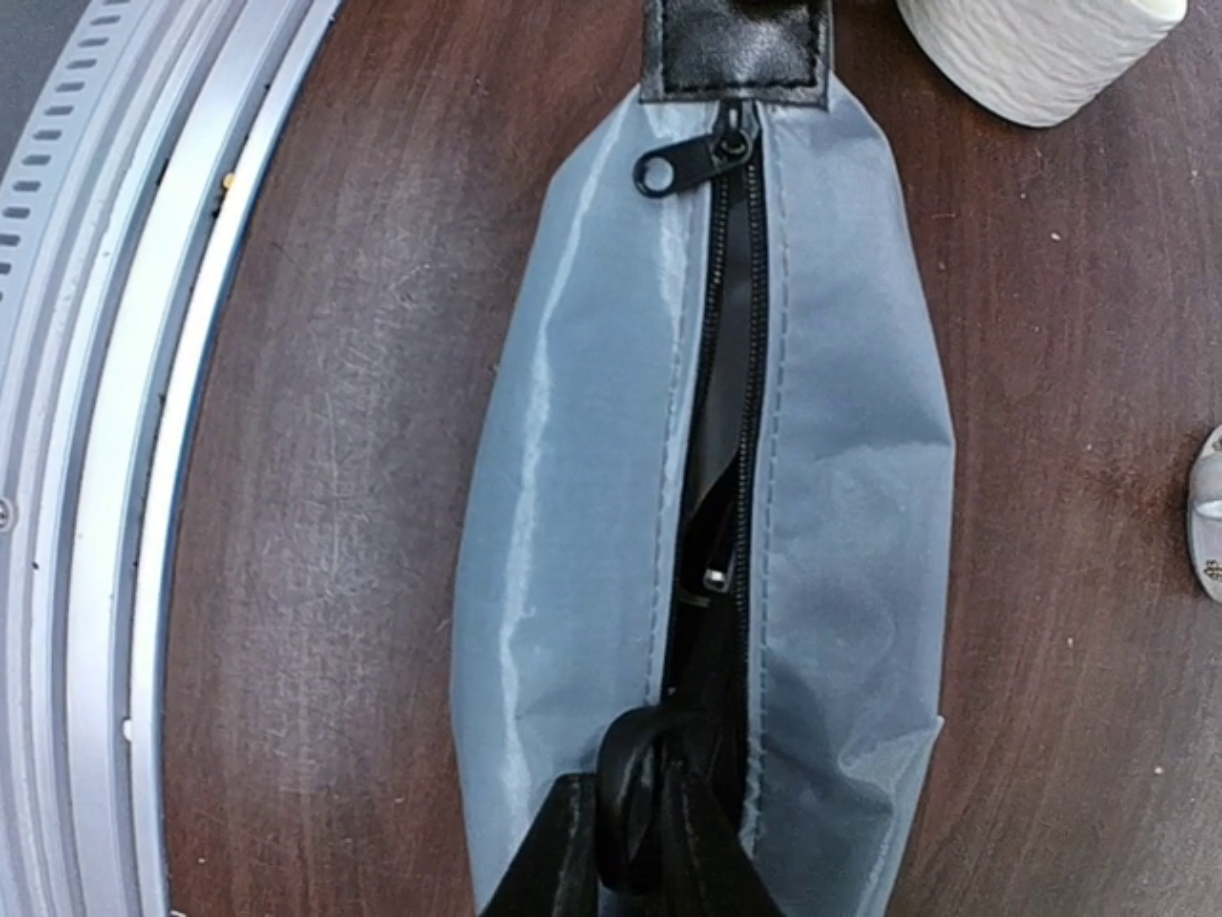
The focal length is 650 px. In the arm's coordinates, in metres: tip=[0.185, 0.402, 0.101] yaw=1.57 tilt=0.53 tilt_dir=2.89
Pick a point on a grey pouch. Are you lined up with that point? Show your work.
Grey pouch: pixel (701, 591)
Spot straight below the gripper: (630, 800)
Gap right in the image: about 0.014 m
Gap up in the image: about 0.033 m
Image right, in the arm's axes = (cos(yaw), sin(yaw)) = (cos(1.57), sin(1.57)) = (0.001, 1.000)
Image up, in the arm's axes = (-sin(yaw), cos(yaw)) = (-1.000, 0.001)
Move = gap right * image right + gap up * image up = 0.014 * (0.001, 1.000) + 0.033 * (-1.000, 0.001) = (-0.033, 0.014) m
New position = tip + move = (0.185, 0.402) + (-0.033, 0.014) = (0.152, 0.416) m
Distance to move = sqrt((-0.033)^2 + 0.014^2) = 0.036 m
Lined up (within 0.02 m)? 0.036 >= 0.02, so no
